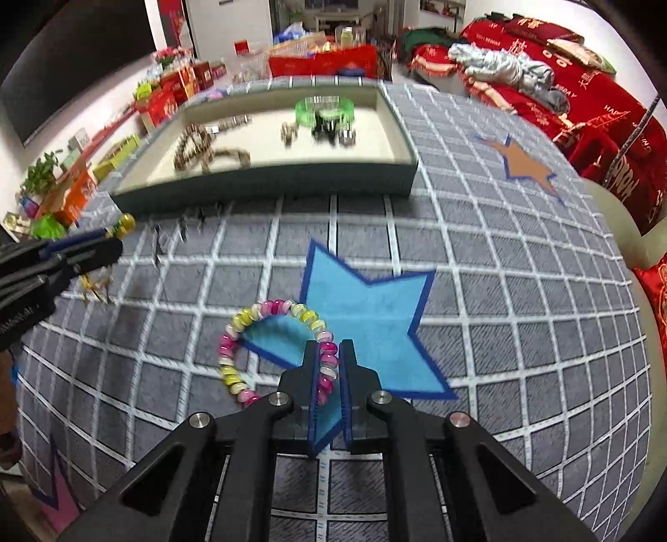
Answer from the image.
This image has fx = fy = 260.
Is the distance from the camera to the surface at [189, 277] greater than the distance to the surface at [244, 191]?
nope
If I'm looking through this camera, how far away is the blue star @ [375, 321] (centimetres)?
15.1
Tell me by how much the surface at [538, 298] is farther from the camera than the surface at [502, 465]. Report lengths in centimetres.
11.0
